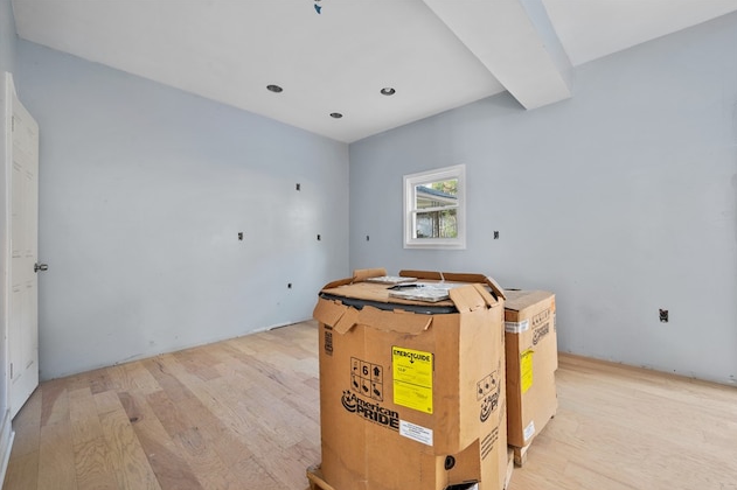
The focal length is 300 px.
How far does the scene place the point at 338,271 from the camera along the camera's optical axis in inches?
191

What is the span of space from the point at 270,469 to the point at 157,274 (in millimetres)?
2420

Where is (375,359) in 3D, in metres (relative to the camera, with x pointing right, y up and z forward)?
(0.02, -0.39, 1.02)

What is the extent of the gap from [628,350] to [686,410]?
76 centimetres

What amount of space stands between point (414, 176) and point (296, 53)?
2.09m

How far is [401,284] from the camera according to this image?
4.38 feet

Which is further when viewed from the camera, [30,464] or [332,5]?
[332,5]

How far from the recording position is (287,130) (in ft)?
13.7

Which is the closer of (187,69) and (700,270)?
(700,270)

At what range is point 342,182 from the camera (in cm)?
493

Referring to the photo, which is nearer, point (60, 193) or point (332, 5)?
point (332, 5)

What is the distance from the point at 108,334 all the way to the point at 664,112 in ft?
16.8

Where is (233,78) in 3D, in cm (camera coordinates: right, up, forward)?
(-134, 165, 300)

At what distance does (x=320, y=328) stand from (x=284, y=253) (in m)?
3.02

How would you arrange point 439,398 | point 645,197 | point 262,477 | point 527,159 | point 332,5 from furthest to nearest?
point 527,159
point 645,197
point 332,5
point 262,477
point 439,398

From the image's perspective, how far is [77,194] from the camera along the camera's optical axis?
8.61 feet

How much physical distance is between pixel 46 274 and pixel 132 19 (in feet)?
6.92

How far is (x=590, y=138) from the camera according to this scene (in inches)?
110

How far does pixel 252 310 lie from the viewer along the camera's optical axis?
377 centimetres

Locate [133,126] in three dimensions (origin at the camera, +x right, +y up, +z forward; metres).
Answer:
(-2.26, 1.14, 2.92)

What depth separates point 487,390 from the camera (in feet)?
3.44

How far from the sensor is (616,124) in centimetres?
267

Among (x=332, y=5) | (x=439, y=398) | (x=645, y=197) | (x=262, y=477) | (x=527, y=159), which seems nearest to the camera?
(x=439, y=398)
